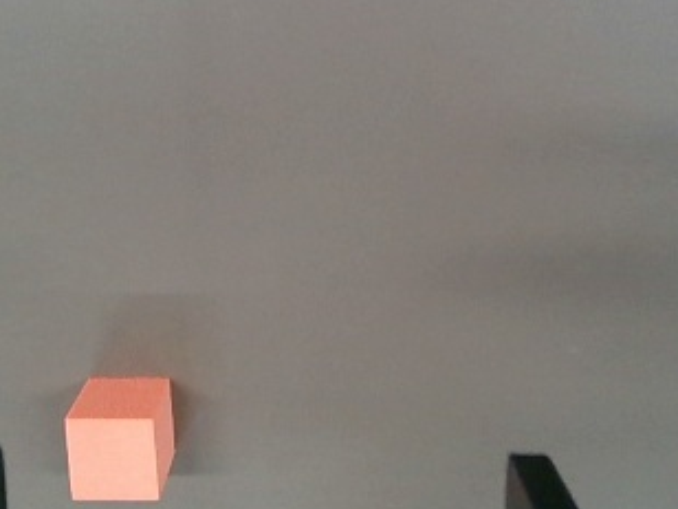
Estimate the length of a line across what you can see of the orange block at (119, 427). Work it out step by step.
Actual size ≈ 8.4 cm
Edges: (119, 377), (119, 501)
Size in pixels = 501 - 377 = 124 px
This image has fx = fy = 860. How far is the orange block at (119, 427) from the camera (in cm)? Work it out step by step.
Distance from the camera = focal length × actual size / size in pixels = 860 × 8.4 / 124 = 58.3 cm
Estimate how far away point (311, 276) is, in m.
0.598
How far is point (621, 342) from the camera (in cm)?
60.8
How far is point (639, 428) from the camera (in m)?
0.625
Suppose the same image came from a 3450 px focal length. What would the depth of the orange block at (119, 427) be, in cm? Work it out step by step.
Distance from the camera = focal length × actual size / size in pixels = 3450 × 8.4 / 124 = 233.7 cm
